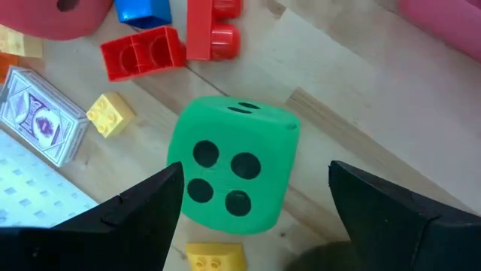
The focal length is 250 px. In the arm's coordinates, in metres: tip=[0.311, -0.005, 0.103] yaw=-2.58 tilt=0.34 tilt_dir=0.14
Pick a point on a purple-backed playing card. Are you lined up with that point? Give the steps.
Purple-backed playing card: at (39, 113)
Spot straight below the gripper: (275, 155)
Error right in the image ≈ -0.260 m
Error up in the image ≈ 0.007 m
Image right, in the arm's axes = (cos(yaw), sin(yaw)) = (cos(-2.58), sin(-2.58)) = (-0.846, -0.533)
Image up, in the arm's axes = (-sin(yaw), cos(yaw)) = (0.533, -0.846)
Move = error right × image right + error up × image up = -0.260 × (-0.846, -0.533) + 0.007 × (0.533, -0.846) = (0.224, 0.133) m
Target = tip + move = (0.311, -0.005) + (0.224, 0.133) = (0.535, 0.128) m
Distance to move = √(0.224² + 0.133²) = 0.261 m
Lined up (within 0.02 m)? 0.261 ≥ 0.02, so no
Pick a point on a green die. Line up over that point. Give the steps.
Green die: at (233, 146)
Spot straight below the gripper: (275, 155)
Error right in the image ≈ -0.025 m
Error up in the image ≈ 0.004 m
Image right, in the arm's axes = (cos(yaw), sin(yaw)) = (cos(-2.58), sin(-2.58)) = (-0.846, -0.533)
Image up, in the arm's axes = (-sin(yaw), cos(yaw)) = (0.533, -0.846)
Move = error right × image right + error up × image up = -0.025 × (-0.846, -0.533) + 0.004 × (0.533, -0.846) = (0.023, 0.010) m
Target = tip + move = (0.311, -0.005) + (0.023, 0.010) = (0.334, 0.005) m
Distance to move = √(0.023² + 0.010²) = 0.025 m
Already lined up (within 0.02 m)? 0.025 ≥ 0.02, so no
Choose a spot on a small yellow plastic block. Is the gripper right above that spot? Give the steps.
Small yellow plastic block: at (213, 257)
Spot straight below the gripper: (275, 155)
Error right in the image ≈ -0.068 m
Error up in the image ≈ -0.130 m
Image right, in the arm's axes = (cos(yaw), sin(yaw)) = (cos(-2.58), sin(-2.58)) = (-0.846, -0.533)
Image up, in the arm's axes = (-sin(yaw), cos(yaw)) = (0.533, -0.846)
Move = error right × image right + error up × image up = -0.068 × (-0.846, -0.533) + (-0.130) × (0.533, -0.846) = (-0.012, 0.146) m
Target = tip + move = (0.311, -0.005) + (-0.012, 0.146) = (0.299, 0.141) m
Distance to move = √((-0.012)² + 0.146²) = 0.146 m
Lined up (within 0.02 m)? 0.146 ≥ 0.02, so no
